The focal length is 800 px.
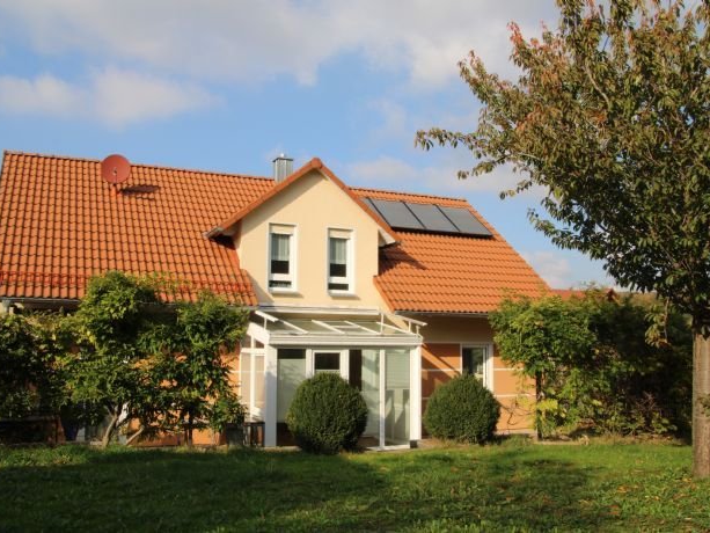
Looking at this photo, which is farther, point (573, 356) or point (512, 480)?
point (573, 356)

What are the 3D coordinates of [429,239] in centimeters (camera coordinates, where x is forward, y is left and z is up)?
(2317, -215, 79)

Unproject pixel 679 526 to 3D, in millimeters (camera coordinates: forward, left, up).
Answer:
(9173, -3725, -2987)

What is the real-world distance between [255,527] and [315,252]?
11.8 metres

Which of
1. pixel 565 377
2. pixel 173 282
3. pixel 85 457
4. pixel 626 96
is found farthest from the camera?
pixel 565 377

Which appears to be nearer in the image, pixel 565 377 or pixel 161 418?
pixel 161 418

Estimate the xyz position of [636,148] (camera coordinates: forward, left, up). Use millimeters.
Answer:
(11245, -3964, 1656)

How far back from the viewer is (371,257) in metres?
20.6

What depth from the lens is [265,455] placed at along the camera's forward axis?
14.6 m

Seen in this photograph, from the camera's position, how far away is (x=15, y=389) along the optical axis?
46.6 ft

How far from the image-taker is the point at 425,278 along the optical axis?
21.0m

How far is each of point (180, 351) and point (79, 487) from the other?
4593 mm

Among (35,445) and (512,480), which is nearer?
(512,480)

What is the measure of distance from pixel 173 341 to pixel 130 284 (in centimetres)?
135

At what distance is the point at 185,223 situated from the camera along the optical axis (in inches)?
795

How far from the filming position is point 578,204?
12.4 metres

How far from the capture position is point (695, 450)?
12.6 metres

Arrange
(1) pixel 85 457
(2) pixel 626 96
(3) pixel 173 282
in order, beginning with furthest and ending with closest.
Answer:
1. (3) pixel 173 282
2. (1) pixel 85 457
3. (2) pixel 626 96

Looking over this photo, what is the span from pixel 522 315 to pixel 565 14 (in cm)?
810

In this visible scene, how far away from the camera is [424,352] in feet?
66.8

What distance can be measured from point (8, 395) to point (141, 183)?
28.0 feet

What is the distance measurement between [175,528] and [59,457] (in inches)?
218

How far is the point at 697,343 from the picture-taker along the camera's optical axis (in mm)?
12622
